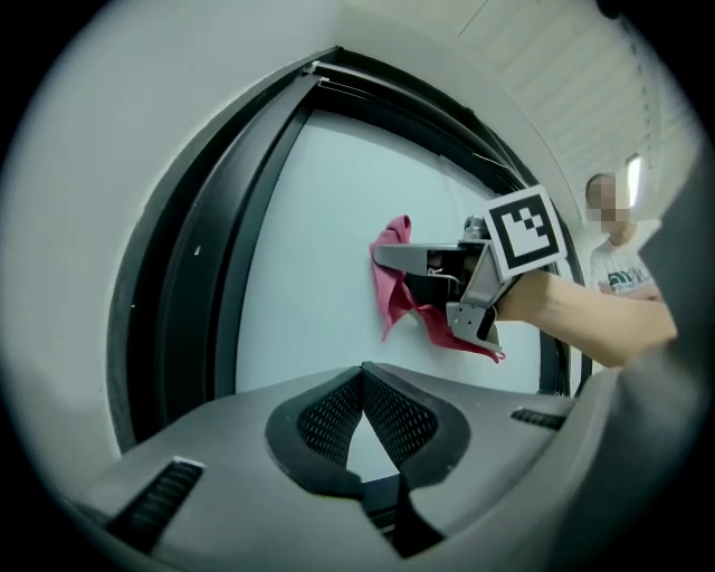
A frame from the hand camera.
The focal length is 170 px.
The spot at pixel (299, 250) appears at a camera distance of 0.207 m.
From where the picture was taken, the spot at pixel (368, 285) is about 0.228 m away.
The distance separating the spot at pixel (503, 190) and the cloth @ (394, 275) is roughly 0.696 m.
